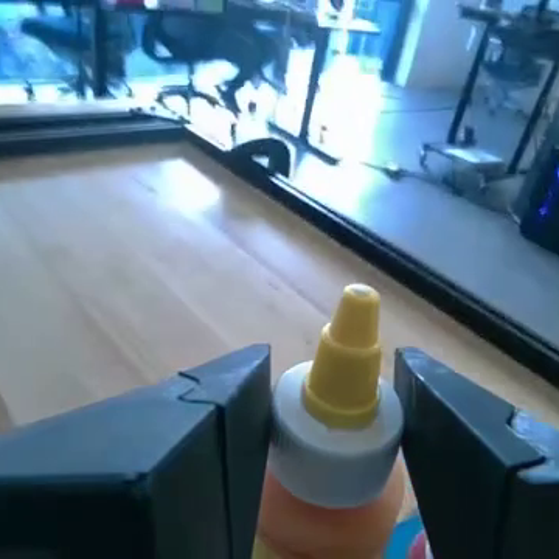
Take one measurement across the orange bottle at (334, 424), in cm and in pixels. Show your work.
Real span ~ 2.4 cm
Edge pixels: (274, 417), (400, 433)
Span in pixels = sqrt((400 - 274)**2 + (433 - 417)**2) = 127 px
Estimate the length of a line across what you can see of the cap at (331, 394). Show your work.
Real span ~ 2.4 cm
Edge pixels: (275, 390), (398, 400)
Span in pixels = sqrt((398 - 275)**2 + (400 - 390)**2) = 123 px
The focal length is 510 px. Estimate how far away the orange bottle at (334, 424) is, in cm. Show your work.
Distance = focal length * real span / span in pixels = 510 * 2.4 / 127 = 9.6 cm
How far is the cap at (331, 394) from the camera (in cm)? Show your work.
Distance = focal length * real span / span in pixels = 510 * 2.4 / 123 = 10.0 cm
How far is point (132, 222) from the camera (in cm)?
47.2
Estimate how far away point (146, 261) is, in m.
0.422
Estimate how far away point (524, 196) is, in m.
3.035
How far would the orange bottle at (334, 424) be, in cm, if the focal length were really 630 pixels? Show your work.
Distance = focal length * real span / span in pixels = 630 * 2.4 / 127 = 11.9 cm
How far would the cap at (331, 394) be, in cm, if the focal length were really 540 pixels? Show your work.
Distance = focal length * real span / span in pixels = 540 * 2.4 / 123 = 10.5 cm
